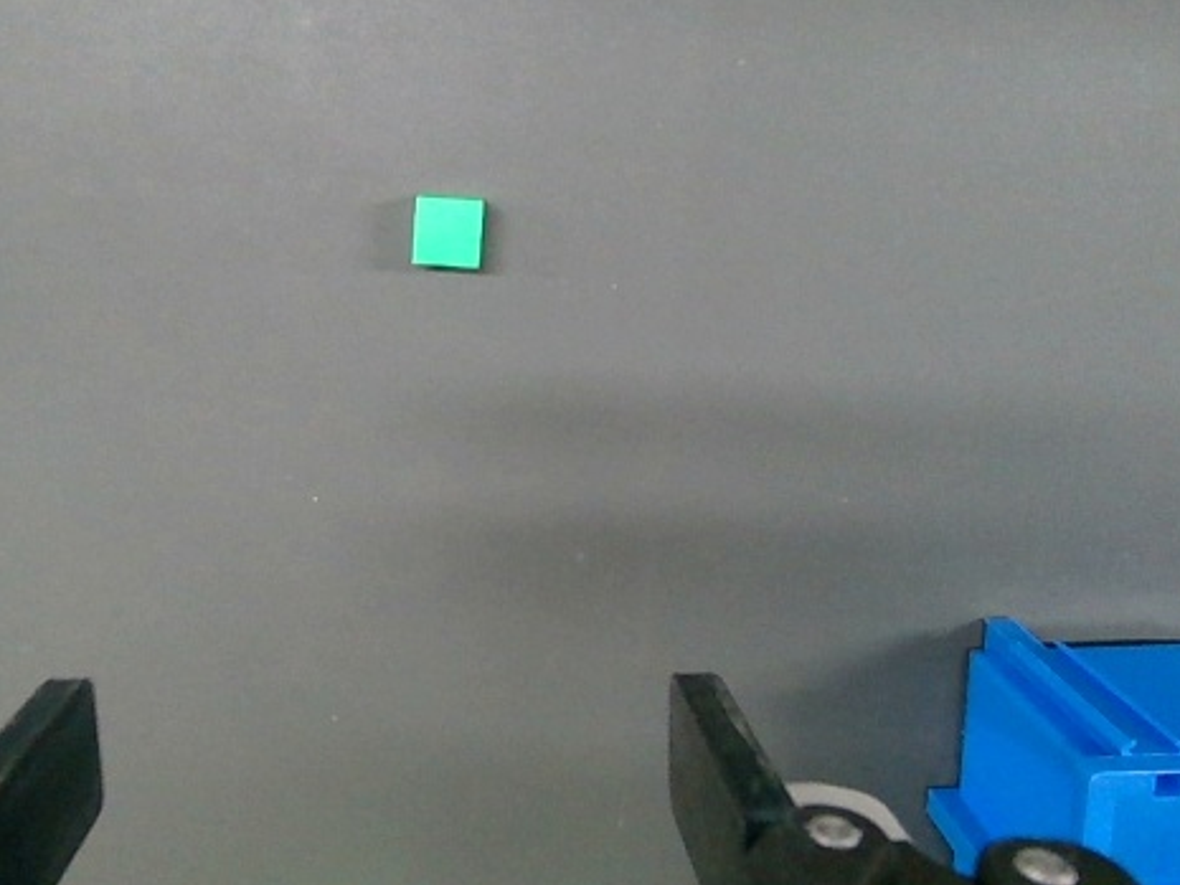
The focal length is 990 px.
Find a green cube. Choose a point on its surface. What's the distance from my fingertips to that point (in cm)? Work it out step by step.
Where the fingertips would meet: at (387, 742), depth ≈ 16.4 cm
Green cube: at (450, 226), depth ≈ 51.3 cm
Forward = object depth - fingertip depth = 51.3 - 16.4 = 34.9 cm
Right of the fingertips ≈ 1.1 cm
Down from the fingertips ≈ -13.7 cm
Total distance = √(forward² + right² + down²) = √(34.9² + 1.1² + (-13.7)²) = 37.5 cm
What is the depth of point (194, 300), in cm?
55.8
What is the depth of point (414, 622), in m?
0.595
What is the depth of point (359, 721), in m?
0.610
